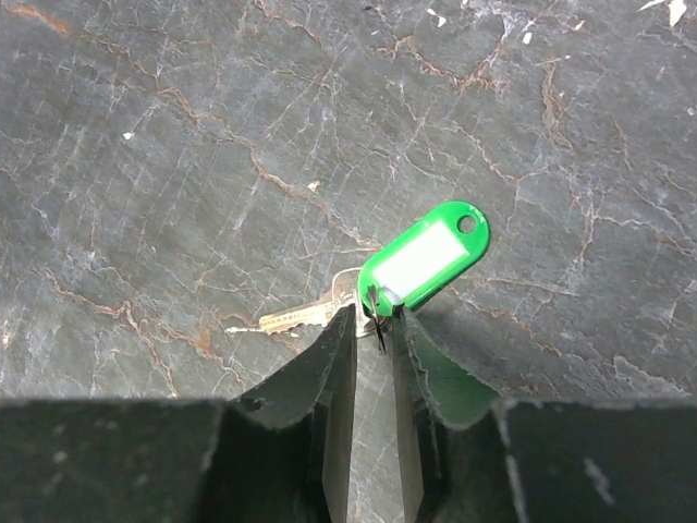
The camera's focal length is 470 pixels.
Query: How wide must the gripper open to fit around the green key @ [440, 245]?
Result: Around 2.2 cm, I'd say.
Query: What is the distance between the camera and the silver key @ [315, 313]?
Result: Roughly 17.2 cm.
